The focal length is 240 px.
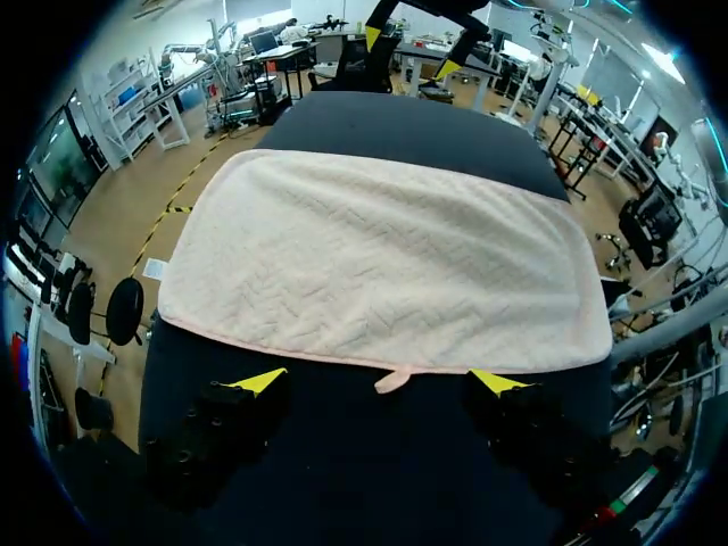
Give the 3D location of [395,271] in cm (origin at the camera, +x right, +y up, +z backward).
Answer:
(2.5, 1.2, -27.4)

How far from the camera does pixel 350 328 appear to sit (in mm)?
243

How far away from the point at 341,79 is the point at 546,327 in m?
1.686

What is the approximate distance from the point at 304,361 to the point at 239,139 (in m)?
2.173

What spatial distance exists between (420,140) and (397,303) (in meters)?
0.338

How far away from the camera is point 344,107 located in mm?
466

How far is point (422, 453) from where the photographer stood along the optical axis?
19.0 cm

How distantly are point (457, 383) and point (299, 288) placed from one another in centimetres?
19.9

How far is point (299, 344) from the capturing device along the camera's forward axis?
232mm

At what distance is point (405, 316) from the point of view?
0.251m

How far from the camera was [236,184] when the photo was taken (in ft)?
1.061

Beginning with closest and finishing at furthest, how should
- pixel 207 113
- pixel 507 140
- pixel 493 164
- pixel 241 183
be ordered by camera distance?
pixel 241 183
pixel 493 164
pixel 507 140
pixel 207 113

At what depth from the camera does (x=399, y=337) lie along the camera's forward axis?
0.794 ft

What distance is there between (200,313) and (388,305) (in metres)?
0.224

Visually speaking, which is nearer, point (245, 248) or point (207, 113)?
point (245, 248)

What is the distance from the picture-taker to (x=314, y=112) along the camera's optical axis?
1.487 ft

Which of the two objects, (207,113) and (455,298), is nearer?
(455,298)

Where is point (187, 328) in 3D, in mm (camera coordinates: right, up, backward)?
(-222, -55, -221)

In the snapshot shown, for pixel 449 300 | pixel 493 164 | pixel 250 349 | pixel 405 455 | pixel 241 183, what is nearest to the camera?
pixel 405 455

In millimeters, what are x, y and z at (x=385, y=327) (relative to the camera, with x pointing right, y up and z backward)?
(12, -47, -245)

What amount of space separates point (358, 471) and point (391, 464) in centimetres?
3.3

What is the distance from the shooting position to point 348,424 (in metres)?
0.202

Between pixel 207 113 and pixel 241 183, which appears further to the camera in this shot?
pixel 207 113
